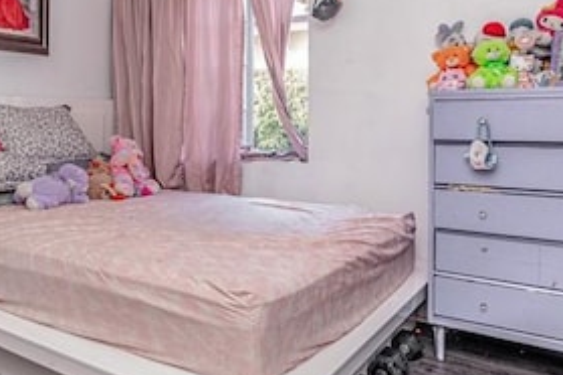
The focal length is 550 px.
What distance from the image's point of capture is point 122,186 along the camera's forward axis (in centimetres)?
293

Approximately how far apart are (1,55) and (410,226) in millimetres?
2465

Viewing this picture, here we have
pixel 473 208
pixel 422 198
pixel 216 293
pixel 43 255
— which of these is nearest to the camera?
pixel 216 293

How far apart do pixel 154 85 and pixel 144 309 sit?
223 cm

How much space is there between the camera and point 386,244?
234 centimetres

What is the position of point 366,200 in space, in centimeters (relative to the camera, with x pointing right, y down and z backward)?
(41, 6, -309)

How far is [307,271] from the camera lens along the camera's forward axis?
1.74 metres

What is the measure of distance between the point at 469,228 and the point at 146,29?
232cm

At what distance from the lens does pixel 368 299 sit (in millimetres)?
2201

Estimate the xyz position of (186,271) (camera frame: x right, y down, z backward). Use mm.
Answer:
(-285, 242, -1589)

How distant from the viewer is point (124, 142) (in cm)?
319

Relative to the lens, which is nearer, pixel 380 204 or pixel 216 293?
pixel 216 293

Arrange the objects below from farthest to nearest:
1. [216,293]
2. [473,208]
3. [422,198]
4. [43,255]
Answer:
[422,198], [473,208], [43,255], [216,293]

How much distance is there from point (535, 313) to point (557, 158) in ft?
1.93

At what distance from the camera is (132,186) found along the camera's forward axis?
9.80ft

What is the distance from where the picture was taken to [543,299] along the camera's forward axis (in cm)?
234

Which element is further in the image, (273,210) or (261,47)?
(261,47)

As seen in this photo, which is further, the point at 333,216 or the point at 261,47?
the point at 261,47

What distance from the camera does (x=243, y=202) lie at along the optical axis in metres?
2.94

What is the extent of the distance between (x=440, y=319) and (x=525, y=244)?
447mm

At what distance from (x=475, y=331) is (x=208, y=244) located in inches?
46.5

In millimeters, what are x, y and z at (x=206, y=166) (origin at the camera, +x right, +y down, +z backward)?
(-483, -134, -3390)

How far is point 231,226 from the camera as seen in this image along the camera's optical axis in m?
2.30
